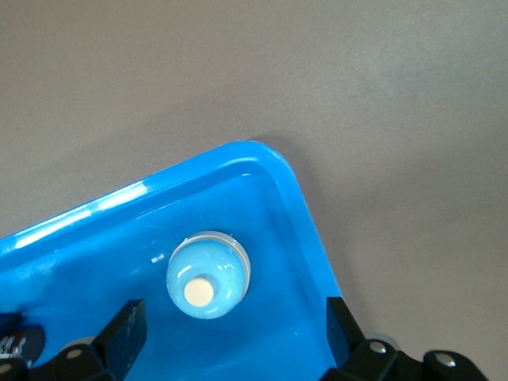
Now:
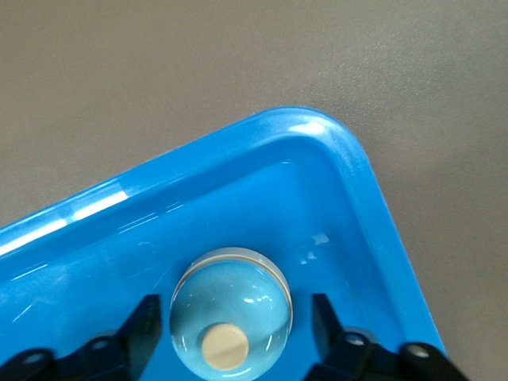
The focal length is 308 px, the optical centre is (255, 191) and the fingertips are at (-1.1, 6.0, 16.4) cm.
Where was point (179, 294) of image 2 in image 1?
[174, 260]
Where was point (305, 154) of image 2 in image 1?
[259, 170]
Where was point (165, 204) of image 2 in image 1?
[166, 200]
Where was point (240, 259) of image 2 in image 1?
[214, 239]
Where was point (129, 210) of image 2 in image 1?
[141, 204]
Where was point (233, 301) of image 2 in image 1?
[207, 266]
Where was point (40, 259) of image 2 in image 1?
[79, 235]
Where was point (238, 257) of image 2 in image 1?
[214, 238]
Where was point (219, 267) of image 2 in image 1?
[201, 243]
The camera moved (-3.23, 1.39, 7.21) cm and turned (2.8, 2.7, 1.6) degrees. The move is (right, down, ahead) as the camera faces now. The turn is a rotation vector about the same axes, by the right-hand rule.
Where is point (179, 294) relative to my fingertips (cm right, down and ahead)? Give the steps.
Match in image 1: (174, 260)
Lens distortion: small
With the camera's turn undone = (174, 260) rotated by (-2.8, -2.7, -1.6) degrees = (159, 280)
Disparity in x = 159 - 179 = -20 px
Pixels from centre = 159 - 255 = -96 px
Depth = (focal length * move right - pixels from centre * move ahead) / disparity = (308 * (-3.23) - (-96) * 7.21) / (-20) = (-994.84 - (-692.16)) / (-20) = -302.68 / (-20) = 15.1 cm
Right of the camera = (x - centre x) * depth / focal length = (179 - 255) * 15.1 / 308 = -3.7 cm
Down from the camera = (y - centre y) * depth / focal length = (294 - 191) * 15.1 / 308 = 5.0 cm
Offset = (right, down, depth) - fingertips = (-3.7, 5.0, 15.1) - (-1.1, 6.0, 16.4) = (-2.6, -1.0, -1.3) cm
Between the fingers? maybe
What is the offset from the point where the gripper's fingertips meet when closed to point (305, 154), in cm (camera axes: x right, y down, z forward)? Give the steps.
Match in image 1: (259, 170)
Lens distortion: small
With the camera's turn undone = (259, 170) rotated by (-2.8, -2.7, -1.6) degrees = (244, 185)
Disparity in x = 244 - 305 = -61 px
Pixels from centre = 244 - 255 = -11 px
Depth = (focal length * move right - pixels from centre * move ahead) / disparity = (308 * (-3.23) - (-11) * 7.21) / (-61) = (-994.84 - (-79.31)) / (-61) = -915.53 / (-61) = 15.0 cm
Right of the camera = (x - centre x) * depth / focal length = (305 - 255) * 15.0 / 308 = 2.4 cm
Down from the camera = (y - centre y) * depth / focal length = (154 - 191) * 15.0 / 308 = -1.8 cm
Offset = (right, down, depth) - fingertips = (2.4, -1.8, 15.0) - (-1.1, 6.0, 16.4) = (3.5, -7.8, -1.4) cm
Between the fingers? no
